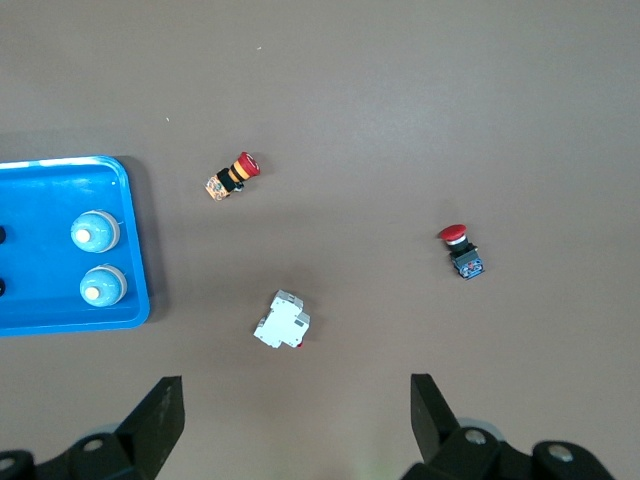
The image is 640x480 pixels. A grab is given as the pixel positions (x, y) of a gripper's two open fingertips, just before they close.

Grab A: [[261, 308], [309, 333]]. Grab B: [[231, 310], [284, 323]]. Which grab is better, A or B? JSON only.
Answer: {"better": "A", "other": "finger_hits_object"}

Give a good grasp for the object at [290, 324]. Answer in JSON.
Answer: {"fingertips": [[258, 311], [312, 325]]}

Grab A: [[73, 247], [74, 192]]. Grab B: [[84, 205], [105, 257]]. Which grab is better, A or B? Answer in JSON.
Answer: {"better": "B", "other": "slips"}

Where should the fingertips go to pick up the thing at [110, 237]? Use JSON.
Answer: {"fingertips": [[89, 204], [110, 255]]}

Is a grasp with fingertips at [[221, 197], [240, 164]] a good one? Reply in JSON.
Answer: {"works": false, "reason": "too_narrow"}

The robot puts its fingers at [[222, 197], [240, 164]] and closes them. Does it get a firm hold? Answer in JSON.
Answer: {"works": false, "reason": "too_narrow"}

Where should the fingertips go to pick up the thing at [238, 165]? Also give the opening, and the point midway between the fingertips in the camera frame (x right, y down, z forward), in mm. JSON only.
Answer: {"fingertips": [[222, 162], [247, 193]], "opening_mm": 58, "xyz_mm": [-129, -94, 571]}

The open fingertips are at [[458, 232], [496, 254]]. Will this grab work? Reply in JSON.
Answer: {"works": false, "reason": "finger_hits_object"}

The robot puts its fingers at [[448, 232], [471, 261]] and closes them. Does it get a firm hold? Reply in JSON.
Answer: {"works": false, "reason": "too_narrow"}

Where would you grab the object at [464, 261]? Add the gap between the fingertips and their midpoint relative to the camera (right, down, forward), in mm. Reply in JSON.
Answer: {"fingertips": [[442, 258], [478, 242]], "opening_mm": 59, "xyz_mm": [210, 13, 586]}

